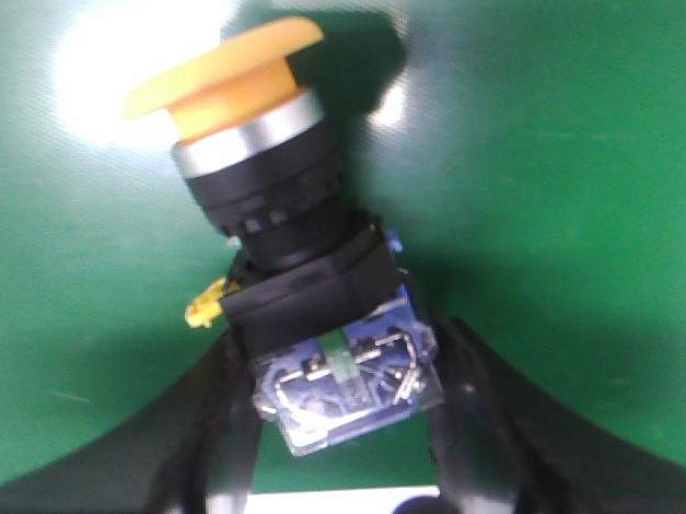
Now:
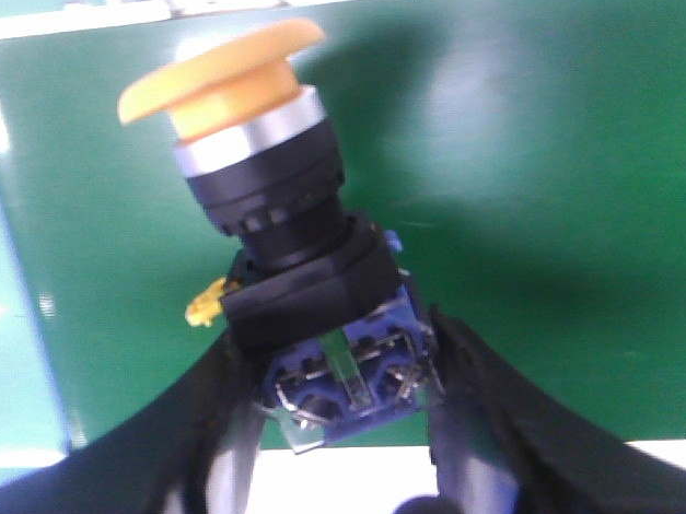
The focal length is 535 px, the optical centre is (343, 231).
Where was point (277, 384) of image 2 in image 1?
moved
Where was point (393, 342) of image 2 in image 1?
moved
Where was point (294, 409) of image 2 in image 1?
moved
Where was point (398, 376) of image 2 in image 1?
moved
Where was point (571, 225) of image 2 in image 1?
[120, 213]
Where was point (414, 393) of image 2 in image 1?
moved
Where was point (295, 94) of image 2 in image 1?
moved
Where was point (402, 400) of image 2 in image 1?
moved
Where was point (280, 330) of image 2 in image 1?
moved
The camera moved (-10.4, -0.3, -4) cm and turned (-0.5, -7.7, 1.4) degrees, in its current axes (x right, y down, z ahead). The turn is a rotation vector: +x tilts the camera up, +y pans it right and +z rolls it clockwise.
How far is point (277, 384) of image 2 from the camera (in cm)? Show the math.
Same point in image 1: it moved, so can't triangulate
Estimated depth ~ 11.0 cm
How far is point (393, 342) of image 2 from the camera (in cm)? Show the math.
Same point in image 1: it moved, so can't triangulate
Estimated depth ~ 10.9 cm
